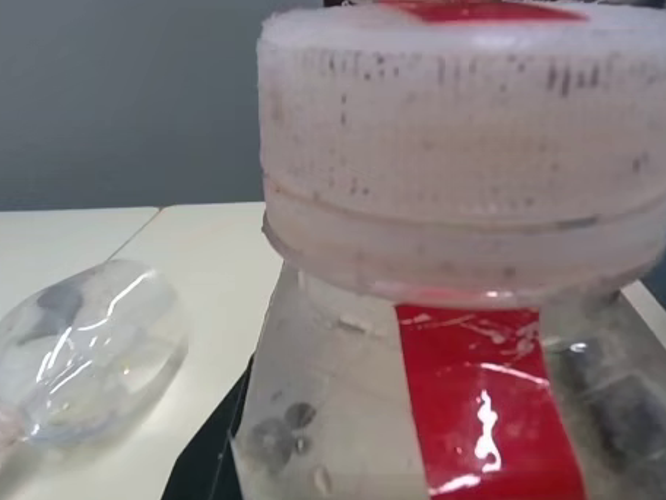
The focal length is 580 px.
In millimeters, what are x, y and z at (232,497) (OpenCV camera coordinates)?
(-11, 27, 61)

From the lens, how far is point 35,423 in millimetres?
276

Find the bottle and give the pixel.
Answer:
(485,417)

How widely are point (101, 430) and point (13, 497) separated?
0.044 metres

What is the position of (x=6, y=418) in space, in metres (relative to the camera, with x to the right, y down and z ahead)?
(-0.143, 0.074, 0.257)

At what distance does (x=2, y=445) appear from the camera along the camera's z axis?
0.248 meters

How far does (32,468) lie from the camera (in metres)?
0.260

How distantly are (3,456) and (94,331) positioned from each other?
7.4 centimetres

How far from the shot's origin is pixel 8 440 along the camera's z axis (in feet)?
0.825

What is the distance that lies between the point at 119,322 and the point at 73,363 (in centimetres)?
4.2

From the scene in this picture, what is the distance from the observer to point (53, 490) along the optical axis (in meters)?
0.248

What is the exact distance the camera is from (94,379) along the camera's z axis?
0.307m

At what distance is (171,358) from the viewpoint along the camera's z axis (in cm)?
32.7

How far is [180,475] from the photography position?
0.066 metres
